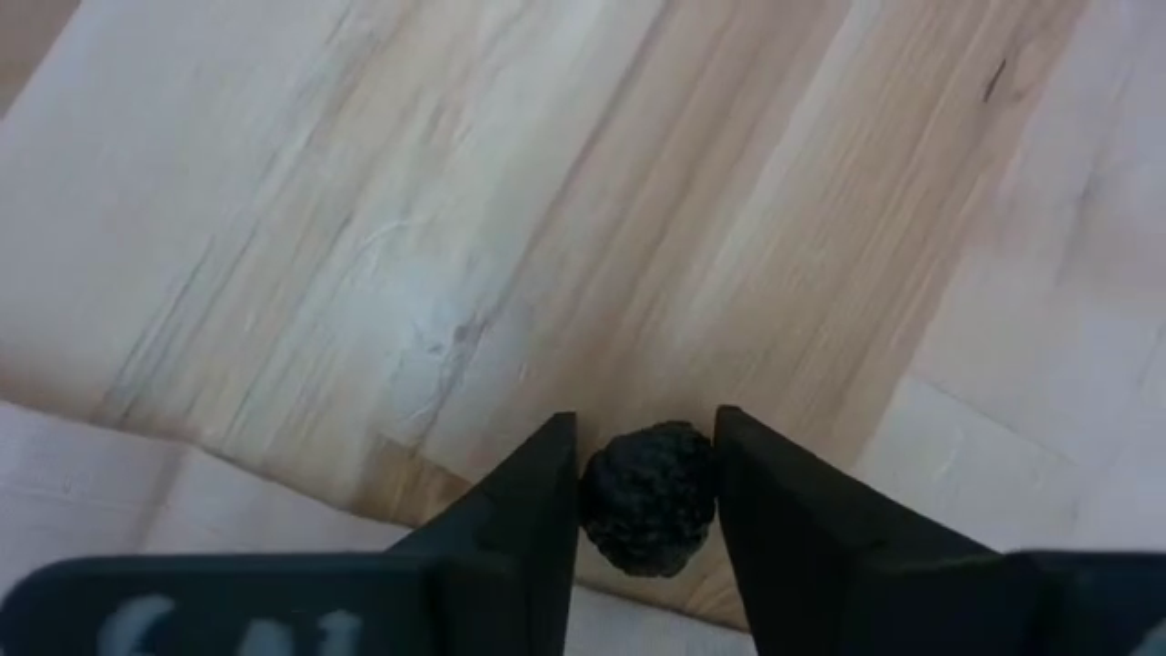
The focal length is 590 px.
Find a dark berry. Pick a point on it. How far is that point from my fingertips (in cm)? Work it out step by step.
Where the fingertips would meet: pixel (643, 437), depth ≈ 11.0 cm
Dark berry: pixel (647, 502), depth ≈ 9.6 cm
Forward = object depth − fingertip depth = 9.6 − 11.0 = -1.4 cm
Right of the fingertips ≈ -0.1 cm
Down from the fingertips ≈ 0.8 cm
Straight-line distance = √(forward² + right² + down²) = √((-1.4)² + (-0.1)² + 0.8²) = 1.6 cm
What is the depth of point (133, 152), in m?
0.112
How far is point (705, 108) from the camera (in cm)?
11.7
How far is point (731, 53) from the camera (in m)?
0.119
